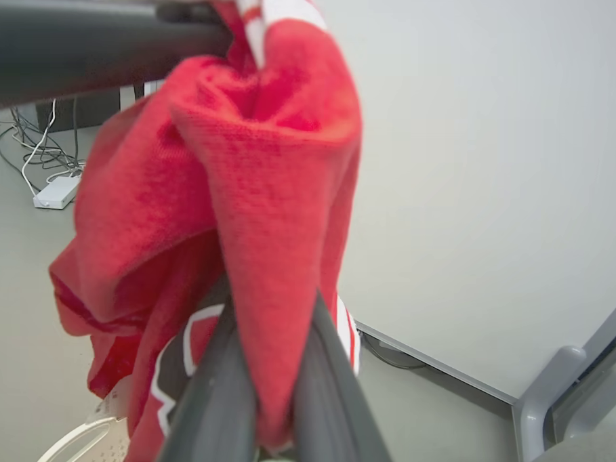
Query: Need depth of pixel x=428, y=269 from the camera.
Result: About 65.7cm
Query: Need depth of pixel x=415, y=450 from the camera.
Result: About 62.2cm
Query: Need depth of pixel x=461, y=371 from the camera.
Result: About 70.7cm
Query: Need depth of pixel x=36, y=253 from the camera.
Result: About 81.7cm
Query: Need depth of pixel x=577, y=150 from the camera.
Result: About 50.0cm
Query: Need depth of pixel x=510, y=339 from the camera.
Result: About 64.0cm
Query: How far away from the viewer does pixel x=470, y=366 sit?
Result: About 69.3cm
